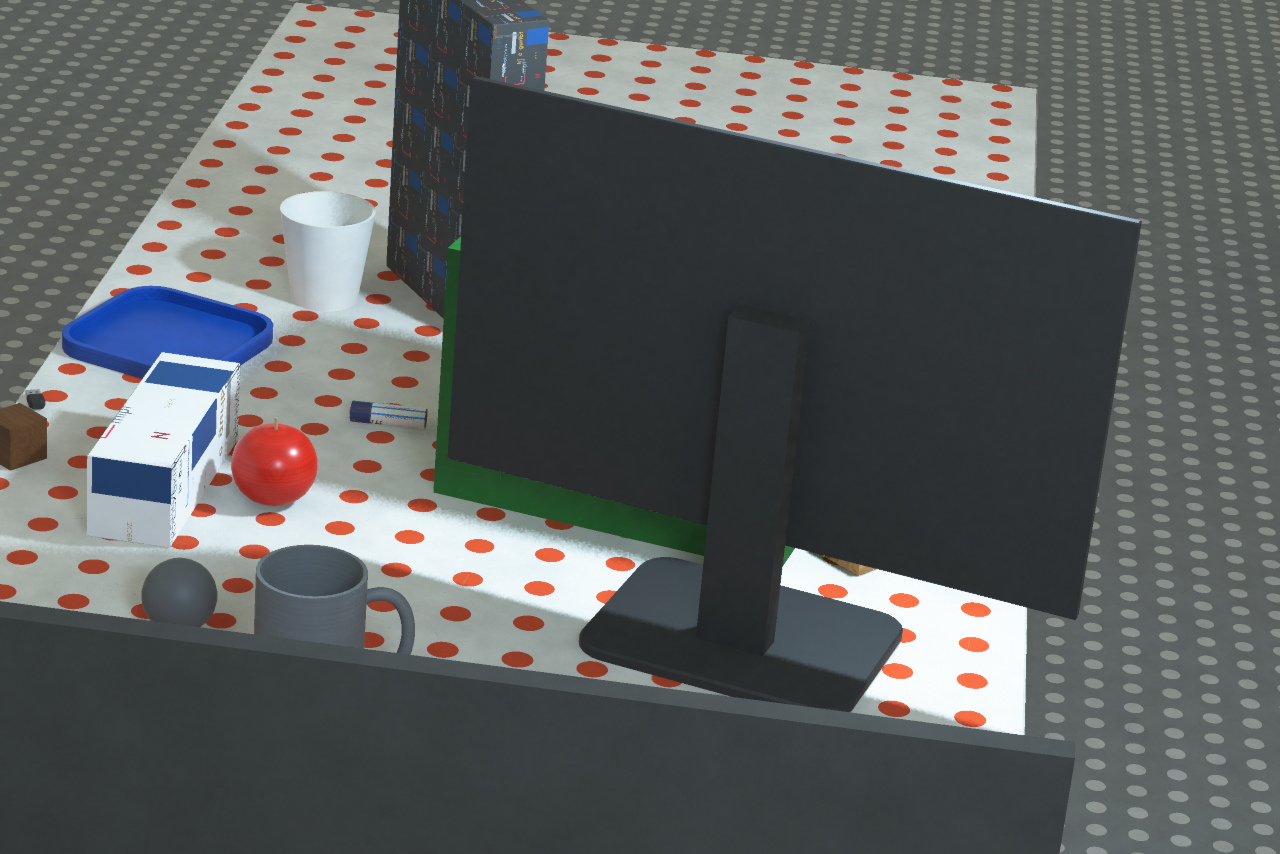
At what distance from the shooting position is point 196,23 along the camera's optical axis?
6189mm

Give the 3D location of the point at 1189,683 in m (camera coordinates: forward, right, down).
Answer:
(4.189, 0.716, 0.334)

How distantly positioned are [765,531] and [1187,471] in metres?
2.465

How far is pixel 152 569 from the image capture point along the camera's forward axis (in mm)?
2414

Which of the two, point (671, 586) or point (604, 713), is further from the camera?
point (671, 586)

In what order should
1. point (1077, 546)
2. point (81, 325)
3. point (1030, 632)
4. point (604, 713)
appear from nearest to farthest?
point (604, 713) < point (1077, 546) < point (81, 325) < point (1030, 632)

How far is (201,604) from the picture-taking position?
2399mm

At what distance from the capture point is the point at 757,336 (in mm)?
2342

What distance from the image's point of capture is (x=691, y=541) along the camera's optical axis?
102.47 inches

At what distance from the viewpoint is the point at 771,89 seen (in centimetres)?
362.2

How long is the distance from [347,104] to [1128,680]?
1368 mm

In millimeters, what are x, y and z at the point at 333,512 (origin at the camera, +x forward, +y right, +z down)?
(2620, -250, 70)

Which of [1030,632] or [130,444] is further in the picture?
[1030,632]

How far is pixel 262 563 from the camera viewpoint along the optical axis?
2.297 m

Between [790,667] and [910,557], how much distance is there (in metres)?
0.128

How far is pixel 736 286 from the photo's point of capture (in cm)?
236.3

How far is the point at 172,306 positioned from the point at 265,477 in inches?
16.44
